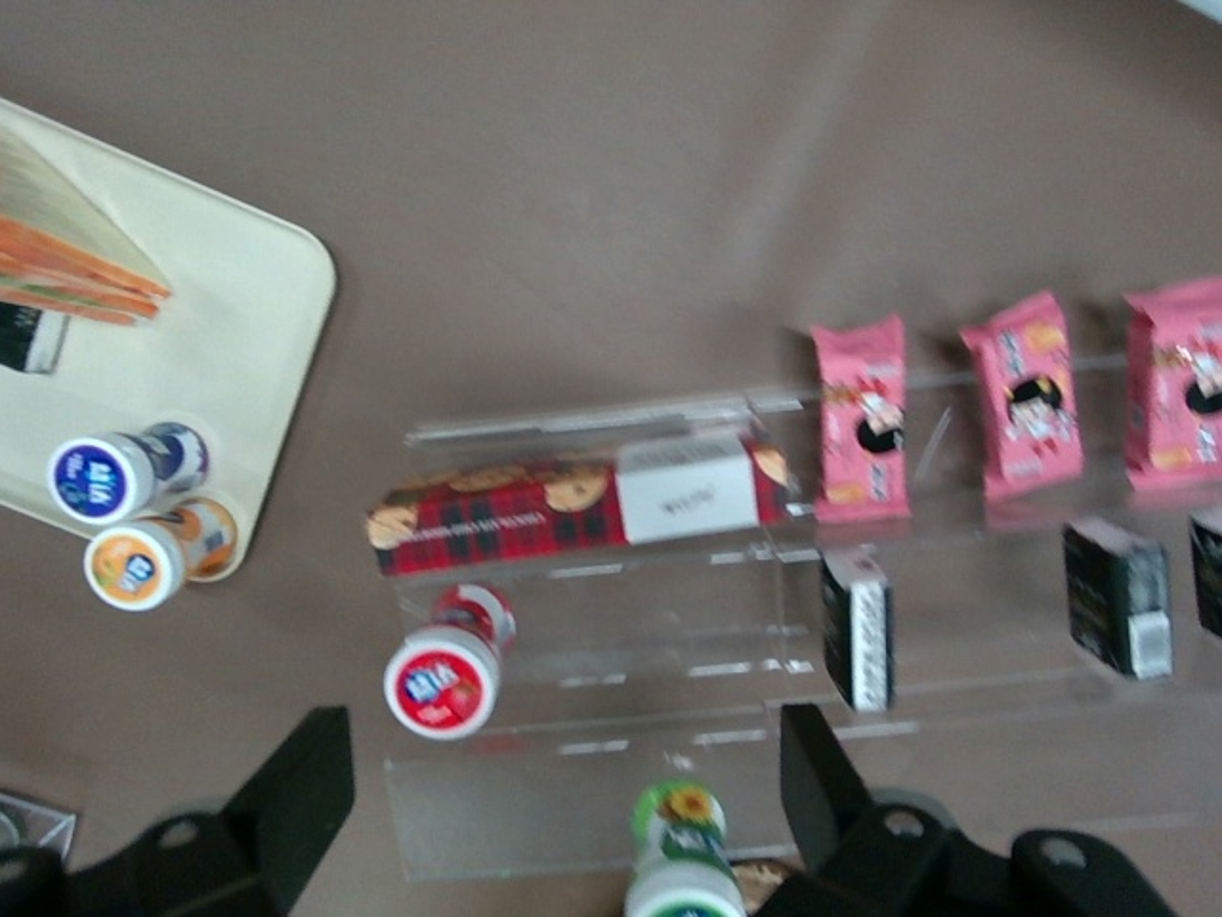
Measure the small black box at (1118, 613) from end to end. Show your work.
Actual size ≈ 8.0 cm
Edges: (1113, 524), (1122, 673)
Size in the image = √((1122 - 1113)² + (673 - 524)²) = 149 px
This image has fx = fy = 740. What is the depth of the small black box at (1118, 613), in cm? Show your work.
Distance = focal length · actual size / size in the image = 740 · 8.0 / 149 = 39.7 cm
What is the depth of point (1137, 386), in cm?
45.2
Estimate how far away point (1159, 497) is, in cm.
45.1
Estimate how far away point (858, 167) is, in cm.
48.0
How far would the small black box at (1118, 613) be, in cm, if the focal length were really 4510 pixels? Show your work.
Distance = focal length · actual size / size in the image = 4510 · 8.0 / 149 = 242.1 cm
